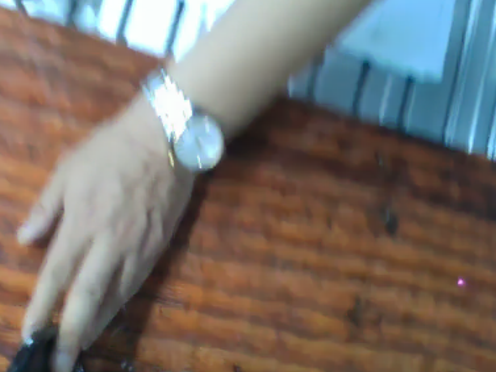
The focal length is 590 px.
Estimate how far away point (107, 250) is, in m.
0.391
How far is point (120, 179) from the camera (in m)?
0.397
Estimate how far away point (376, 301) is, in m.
0.475
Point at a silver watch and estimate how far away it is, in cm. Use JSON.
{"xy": [191, 128], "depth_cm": 39.1}
